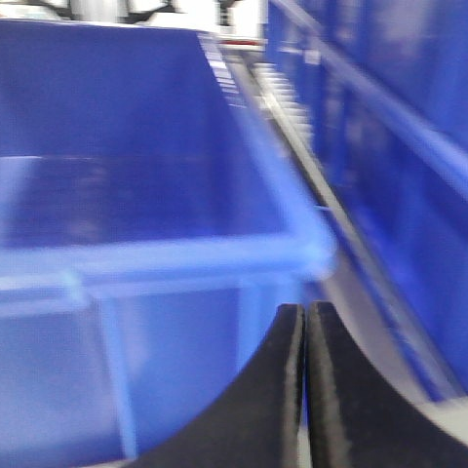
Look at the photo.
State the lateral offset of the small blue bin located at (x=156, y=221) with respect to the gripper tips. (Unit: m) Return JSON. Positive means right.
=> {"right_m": -0.158}
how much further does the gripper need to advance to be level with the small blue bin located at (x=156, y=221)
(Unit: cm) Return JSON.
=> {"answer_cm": 39.6}
